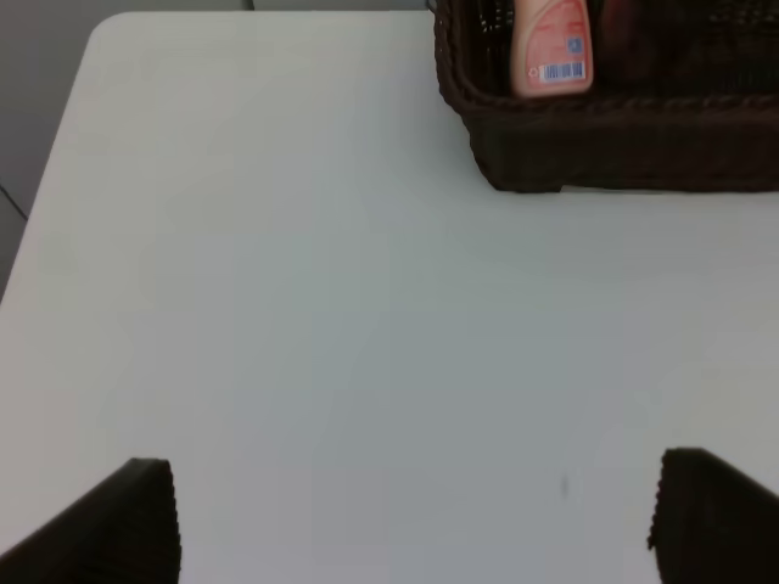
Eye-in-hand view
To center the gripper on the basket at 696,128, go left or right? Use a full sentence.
For alignment with the basket at 696,128, the direction of travel is right.

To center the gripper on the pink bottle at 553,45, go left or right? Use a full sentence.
For alignment with the pink bottle at 553,45, the direction of travel is right.

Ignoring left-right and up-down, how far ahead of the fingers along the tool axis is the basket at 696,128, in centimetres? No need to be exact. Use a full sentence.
Along where the gripper points, the separation between its tips and the basket at 696,128 is 31 cm.

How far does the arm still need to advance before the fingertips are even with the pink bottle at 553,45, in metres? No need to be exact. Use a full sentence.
In the gripper's forward direction, the gap from the tips to the pink bottle at 553,45 measures 0.41 m.

